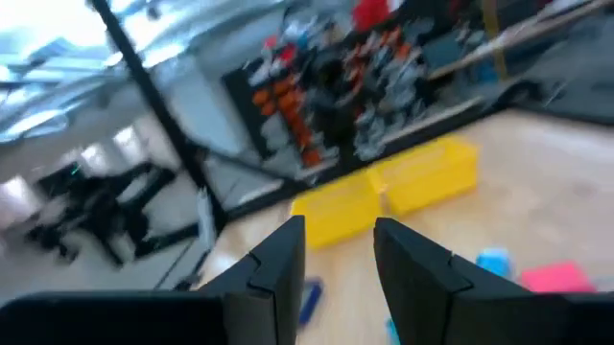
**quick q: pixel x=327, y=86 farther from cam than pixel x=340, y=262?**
Yes

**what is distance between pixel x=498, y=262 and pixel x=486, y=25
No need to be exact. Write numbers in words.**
Two hundred fifty-two centimetres

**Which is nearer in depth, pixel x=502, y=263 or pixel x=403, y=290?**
Pixel x=403, y=290

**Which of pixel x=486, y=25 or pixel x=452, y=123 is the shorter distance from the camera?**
Pixel x=452, y=123

